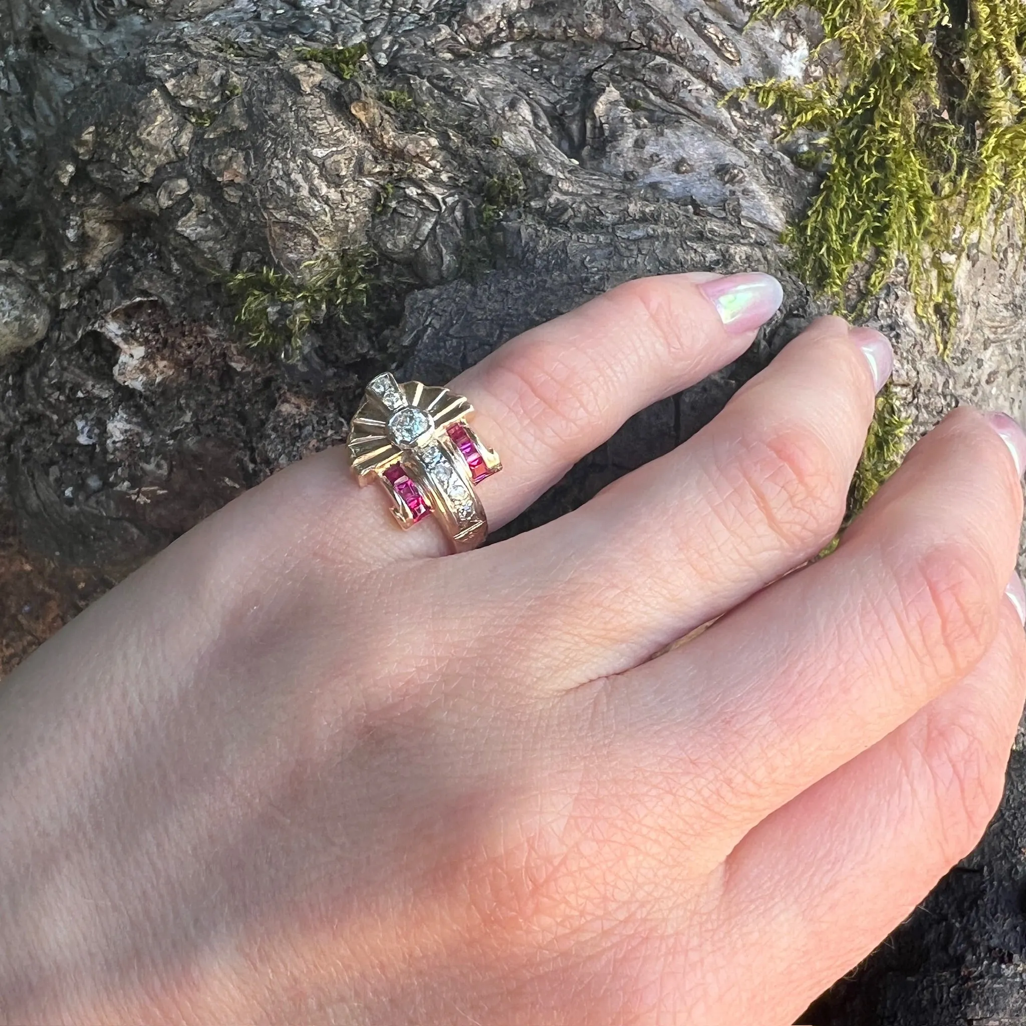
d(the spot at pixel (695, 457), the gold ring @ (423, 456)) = 3.3 centimetres
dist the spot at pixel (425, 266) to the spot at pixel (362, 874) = 8.2 centimetres
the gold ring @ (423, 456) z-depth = 17.4 centimetres
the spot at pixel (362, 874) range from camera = 16.5 centimetres
